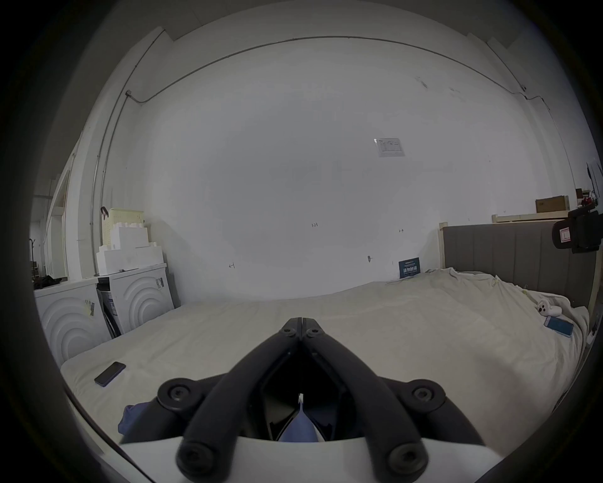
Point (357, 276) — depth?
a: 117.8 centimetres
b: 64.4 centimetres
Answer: a: 117.8 centimetres
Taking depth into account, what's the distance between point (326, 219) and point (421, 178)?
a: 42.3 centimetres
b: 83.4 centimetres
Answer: b: 83.4 centimetres
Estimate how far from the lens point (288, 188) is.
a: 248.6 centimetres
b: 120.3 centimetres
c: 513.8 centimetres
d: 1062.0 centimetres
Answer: b: 120.3 centimetres
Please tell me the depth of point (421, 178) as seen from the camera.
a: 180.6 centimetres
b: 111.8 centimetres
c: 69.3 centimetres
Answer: b: 111.8 centimetres
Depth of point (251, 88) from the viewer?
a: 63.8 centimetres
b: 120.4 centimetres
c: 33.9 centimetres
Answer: b: 120.4 centimetres
